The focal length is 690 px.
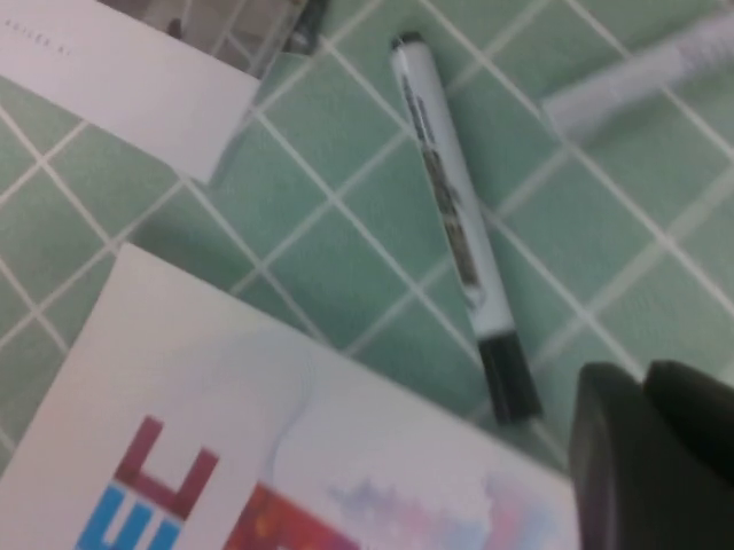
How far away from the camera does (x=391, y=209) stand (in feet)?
0.848

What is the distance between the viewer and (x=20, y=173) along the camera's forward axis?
0.921ft

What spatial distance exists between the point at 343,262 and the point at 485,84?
0.282 ft

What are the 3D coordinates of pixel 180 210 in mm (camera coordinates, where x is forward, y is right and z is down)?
(269, -69, -28)

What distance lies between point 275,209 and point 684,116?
0.498 feet

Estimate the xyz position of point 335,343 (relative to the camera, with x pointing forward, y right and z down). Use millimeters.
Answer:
(253, -8, 22)

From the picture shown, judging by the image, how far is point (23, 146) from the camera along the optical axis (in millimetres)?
283

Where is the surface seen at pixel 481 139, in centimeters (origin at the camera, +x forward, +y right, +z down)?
(25.8, 4.6, -5.4)

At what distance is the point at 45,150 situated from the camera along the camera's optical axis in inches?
11.06

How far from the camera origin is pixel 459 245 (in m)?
0.246

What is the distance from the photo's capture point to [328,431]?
0.247m

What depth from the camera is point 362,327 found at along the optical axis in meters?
0.253

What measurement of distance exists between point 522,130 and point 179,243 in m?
0.136

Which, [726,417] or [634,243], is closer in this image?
[726,417]

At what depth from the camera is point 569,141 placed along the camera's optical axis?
253 mm

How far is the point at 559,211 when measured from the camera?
25.0cm

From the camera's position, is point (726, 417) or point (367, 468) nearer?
point (726, 417)

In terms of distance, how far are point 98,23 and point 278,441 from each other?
185 mm

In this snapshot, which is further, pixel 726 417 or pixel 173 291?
pixel 173 291

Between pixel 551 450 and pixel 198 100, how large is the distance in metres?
0.186

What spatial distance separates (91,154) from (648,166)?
0.695 feet
